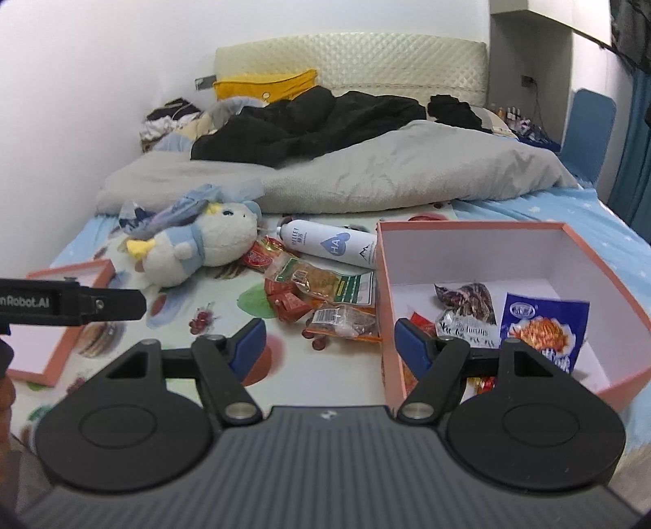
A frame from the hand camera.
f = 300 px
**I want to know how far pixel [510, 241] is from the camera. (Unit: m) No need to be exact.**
0.43

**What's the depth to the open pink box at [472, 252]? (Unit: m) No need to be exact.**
0.44

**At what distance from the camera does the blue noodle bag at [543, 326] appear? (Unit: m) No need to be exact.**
0.29

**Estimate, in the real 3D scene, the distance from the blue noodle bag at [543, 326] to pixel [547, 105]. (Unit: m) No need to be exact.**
2.01

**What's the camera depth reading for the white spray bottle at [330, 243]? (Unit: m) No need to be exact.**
0.51

